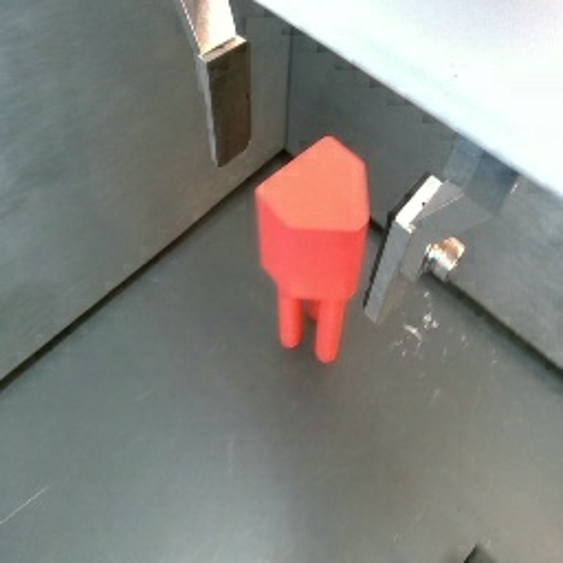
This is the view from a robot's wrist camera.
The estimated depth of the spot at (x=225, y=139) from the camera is 14.1 cm.
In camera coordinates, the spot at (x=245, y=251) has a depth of 28.9 cm.
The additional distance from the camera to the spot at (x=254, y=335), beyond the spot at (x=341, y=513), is 5.7 cm.
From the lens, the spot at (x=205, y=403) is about 22.7 cm away.
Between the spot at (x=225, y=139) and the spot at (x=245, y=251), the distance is 14.9 cm.
